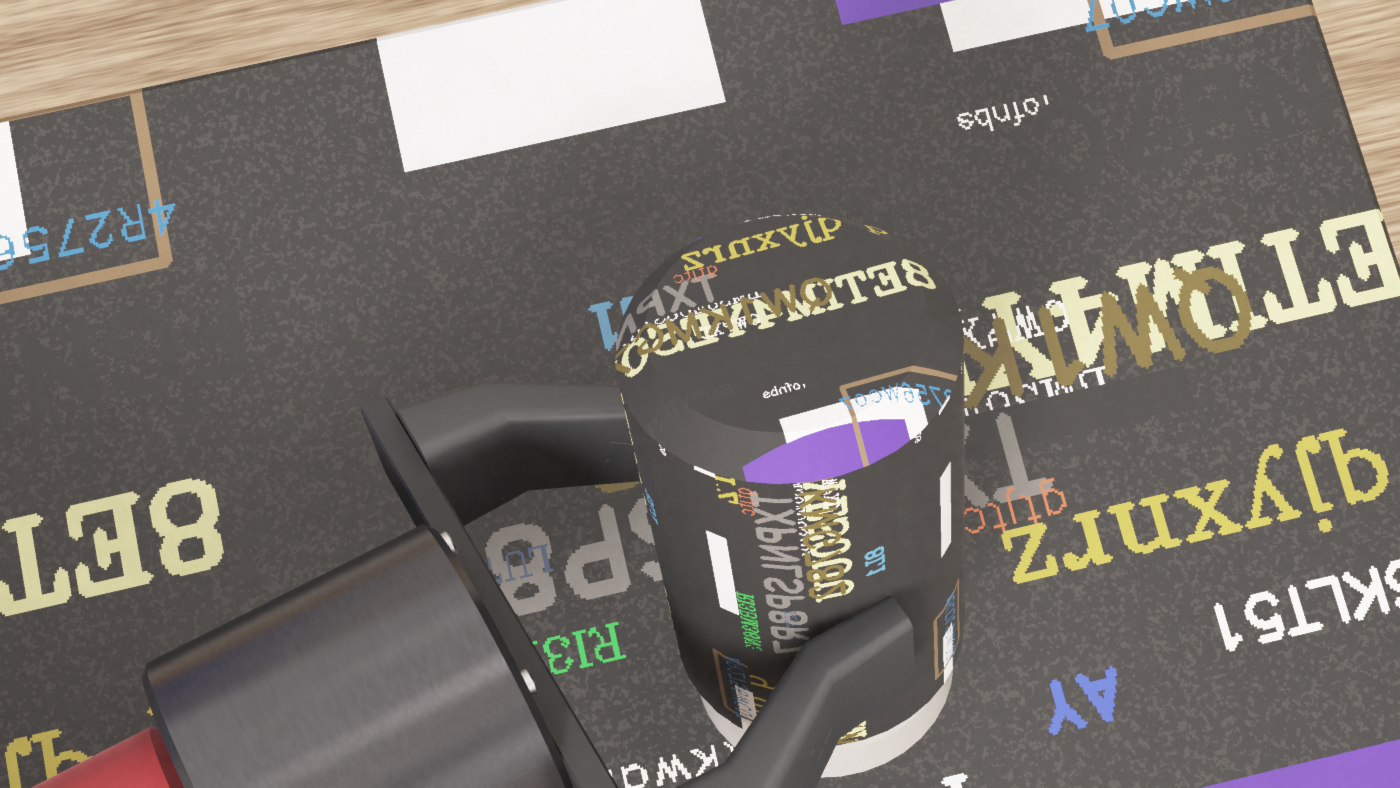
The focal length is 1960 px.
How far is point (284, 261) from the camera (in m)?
0.502
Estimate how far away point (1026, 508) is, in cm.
48.9
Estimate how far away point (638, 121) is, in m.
0.511
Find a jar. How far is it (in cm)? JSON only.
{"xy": [801, 457], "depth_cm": 31.9}
